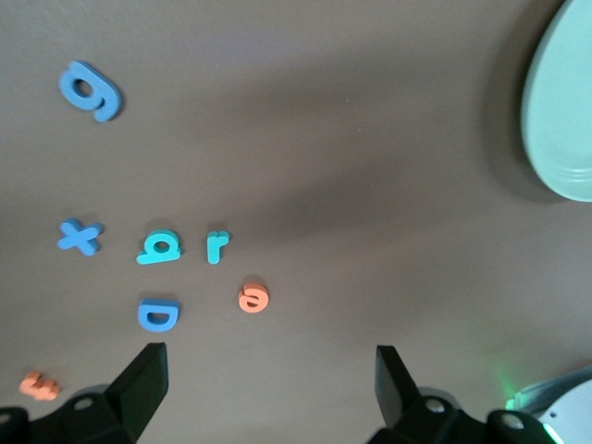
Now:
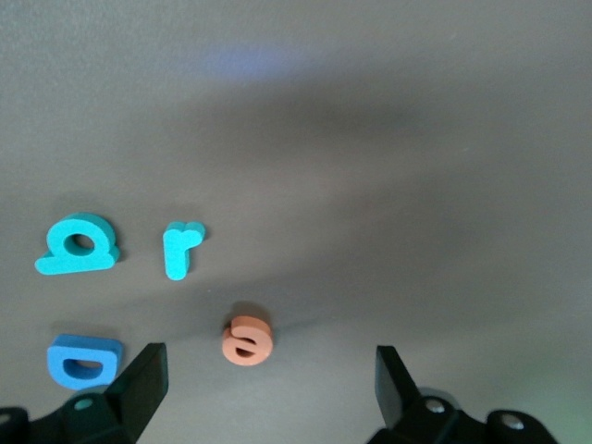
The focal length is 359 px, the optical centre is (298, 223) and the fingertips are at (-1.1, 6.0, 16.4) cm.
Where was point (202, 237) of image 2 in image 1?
[228, 239]
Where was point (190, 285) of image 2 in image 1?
[220, 266]
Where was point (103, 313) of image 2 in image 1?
[169, 285]
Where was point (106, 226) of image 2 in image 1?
[175, 236]
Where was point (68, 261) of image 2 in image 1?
[154, 256]
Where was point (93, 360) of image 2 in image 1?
[164, 312]
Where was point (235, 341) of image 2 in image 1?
[246, 297]
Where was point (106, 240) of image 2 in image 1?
[176, 244]
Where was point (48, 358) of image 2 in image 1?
[138, 312]
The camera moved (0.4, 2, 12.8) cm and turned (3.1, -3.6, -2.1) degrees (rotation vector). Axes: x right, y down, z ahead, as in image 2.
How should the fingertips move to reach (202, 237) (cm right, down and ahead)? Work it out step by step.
Match in image 1: (228, 239)
Lens distortion: small
Without the rotation = (228, 239) rotated by (-3.1, 3.6, 2.1) degrees = (250, 256)
Disparity in x = 250 − 202 = 48 px
Pixels from centre = 250 − 298 = -48 px
Depth = (focal length × move right − pixels from centre × move ahead) / disparity = (359 × 0.4 − (-48) × 12.8) / 48 = (143.6 − (-614.4)) / 48 = 758 / 48 = 15.8 cm
Right of the camera = (x − centre x) × depth / focal length = (202 − 298) × 15.8 / 359 = -4.2 cm
Down from the camera = (y − centre y) × depth / focal length = (237 − 223) × 15.8 / 359 = 0.6 cm
Offset = (right, down, depth) − fingertips = (-4.2, 0.6, 15.8) − (-1.1, 6.0, 16.4) = (-3.1, -5.4, -0.6) cm
Would closing now pinch that exact spot? no
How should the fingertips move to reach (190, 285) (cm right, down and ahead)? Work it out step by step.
Match in image 1: (220, 266)
Lens distortion: small
Without the rotation = (220, 266) rotated by (-3.1, 3.6, 2.1) degrees = (241, 283)
Disparity in x = 241 − 190 = 51 px
Pixels from centre = 241 − 298 = -57 px
Depth = (focal length × move right − pixels from centre × move ahead) / disparity = (359 × 0.4 − (-57) × 12.8) / 51 = (143.6 − (-729.6)) / 51 = 873.2 / 51 = 17.1 cm
Right of the camera = (x − centre x) × depth / focal length = (190 − 298) × 17.1 / 359 = -5.1 cm
Down from the camera = (y − centre y) × depth / focal length = (285 − 223) × 17.1 / 359 = 3.0 cm
Offset = (right, down, depth) − fingertips = (-5.1, 3.0, 17.1) − (-1.1, 6.0, 16.4) = (-4.0, -3.0, 0.7) cm
Would closing now pinch that exact spot? no
